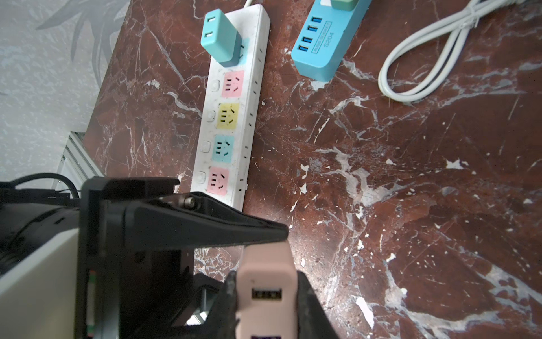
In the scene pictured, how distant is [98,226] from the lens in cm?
9.7

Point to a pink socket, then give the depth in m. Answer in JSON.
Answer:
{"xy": [218, 180], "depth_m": 0.261}

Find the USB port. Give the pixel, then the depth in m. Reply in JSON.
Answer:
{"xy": [267, 293], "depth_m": 0.080}

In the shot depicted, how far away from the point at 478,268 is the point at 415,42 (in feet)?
0.662

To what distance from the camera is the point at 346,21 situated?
200 millimetres

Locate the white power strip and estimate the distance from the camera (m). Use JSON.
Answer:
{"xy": [232, 117], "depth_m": 0.260}

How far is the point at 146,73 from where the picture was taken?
1.360 ft

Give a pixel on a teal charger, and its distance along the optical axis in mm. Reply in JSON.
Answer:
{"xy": [220, 38], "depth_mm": 229}

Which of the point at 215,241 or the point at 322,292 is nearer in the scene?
the point at 215,241

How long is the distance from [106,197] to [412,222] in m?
0.246

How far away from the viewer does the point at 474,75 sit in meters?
0.175

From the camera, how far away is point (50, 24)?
45.4cm

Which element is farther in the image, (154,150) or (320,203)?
(154,150)

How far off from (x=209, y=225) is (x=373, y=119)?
0.202 m

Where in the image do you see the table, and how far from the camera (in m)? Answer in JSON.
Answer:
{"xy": [411, 175], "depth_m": 0.190}

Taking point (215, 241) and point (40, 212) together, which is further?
point (40, 212)

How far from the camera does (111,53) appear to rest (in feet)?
1.823

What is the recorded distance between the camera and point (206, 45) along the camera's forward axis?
230mm

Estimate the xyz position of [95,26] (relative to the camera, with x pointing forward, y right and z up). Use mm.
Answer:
(510, -448, 360)

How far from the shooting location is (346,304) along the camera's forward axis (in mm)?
206

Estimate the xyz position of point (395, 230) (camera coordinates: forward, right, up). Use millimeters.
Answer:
(192, 133, -56)

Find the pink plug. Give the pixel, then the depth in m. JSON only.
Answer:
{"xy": [264, 257], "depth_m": 0.086}

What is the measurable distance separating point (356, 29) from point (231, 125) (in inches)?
7.21
